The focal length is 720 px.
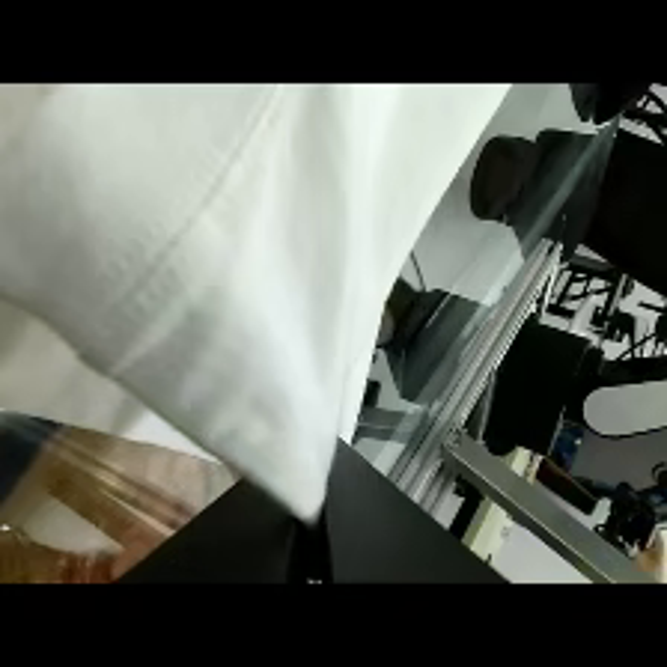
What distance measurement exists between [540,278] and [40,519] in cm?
71.0

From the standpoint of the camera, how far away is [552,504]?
0.586 m

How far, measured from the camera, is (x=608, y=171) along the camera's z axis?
5.891 feet

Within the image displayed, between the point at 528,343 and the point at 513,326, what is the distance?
0.024 metres

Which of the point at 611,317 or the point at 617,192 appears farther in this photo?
the point at 611,317

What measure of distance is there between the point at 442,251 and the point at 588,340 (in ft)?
1.061

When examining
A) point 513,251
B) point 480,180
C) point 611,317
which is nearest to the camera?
point 480,180

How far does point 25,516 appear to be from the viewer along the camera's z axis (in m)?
0.192

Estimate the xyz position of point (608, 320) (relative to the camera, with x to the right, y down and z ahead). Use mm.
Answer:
(1225, -102, 2936)

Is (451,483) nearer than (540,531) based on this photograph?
No

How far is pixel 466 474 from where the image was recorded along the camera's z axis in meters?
0.613

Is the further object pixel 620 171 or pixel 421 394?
pixel 620 171

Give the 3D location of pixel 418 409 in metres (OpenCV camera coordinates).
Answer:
(0.088, 0.053, 0.583)

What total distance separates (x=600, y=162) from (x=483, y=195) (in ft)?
1.861

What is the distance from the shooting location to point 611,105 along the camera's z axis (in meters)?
0.784

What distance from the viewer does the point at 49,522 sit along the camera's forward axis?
20.0 centimetres

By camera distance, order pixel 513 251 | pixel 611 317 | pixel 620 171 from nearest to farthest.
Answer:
1. pixel 513 251
2. pixel 620 171
3. pixel 611 317

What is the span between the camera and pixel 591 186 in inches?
39.88

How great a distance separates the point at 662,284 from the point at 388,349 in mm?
1635

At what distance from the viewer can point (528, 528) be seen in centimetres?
57.4

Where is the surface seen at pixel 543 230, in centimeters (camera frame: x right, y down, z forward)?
(25.8, -12.6, 79.1)

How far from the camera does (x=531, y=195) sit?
2.228ft

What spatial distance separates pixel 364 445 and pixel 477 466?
168mm
